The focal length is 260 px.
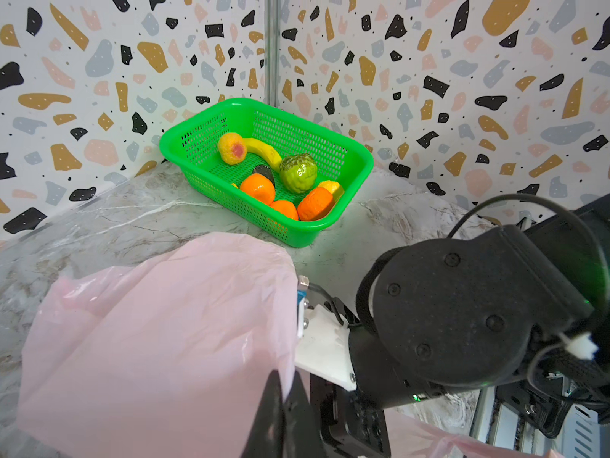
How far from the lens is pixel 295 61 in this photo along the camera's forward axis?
2.393 ft

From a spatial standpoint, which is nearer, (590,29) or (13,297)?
(13,297)

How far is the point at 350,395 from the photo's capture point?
0.178m

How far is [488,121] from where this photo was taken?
0.565 meters

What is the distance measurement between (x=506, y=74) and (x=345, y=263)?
44.4 centimetres

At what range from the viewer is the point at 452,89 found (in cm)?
57.2

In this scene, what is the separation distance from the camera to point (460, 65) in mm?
546

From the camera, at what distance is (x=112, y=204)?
0.488 meters

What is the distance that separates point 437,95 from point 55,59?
70.5cm

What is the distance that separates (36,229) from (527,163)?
3.197 ft

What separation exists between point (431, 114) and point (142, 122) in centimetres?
63.9

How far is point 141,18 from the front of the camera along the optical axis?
1.514ft

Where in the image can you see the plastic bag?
[163,337]

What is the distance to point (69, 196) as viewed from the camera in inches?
18.88

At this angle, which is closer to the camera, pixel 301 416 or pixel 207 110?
pixel 301 416

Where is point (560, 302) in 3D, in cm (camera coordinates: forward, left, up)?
(9.6, -9.0, -2.4)

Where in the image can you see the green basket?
[306, 237]

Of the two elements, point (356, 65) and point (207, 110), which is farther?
point (356, 65)

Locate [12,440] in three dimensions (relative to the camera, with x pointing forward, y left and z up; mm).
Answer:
(255, 332, -223)
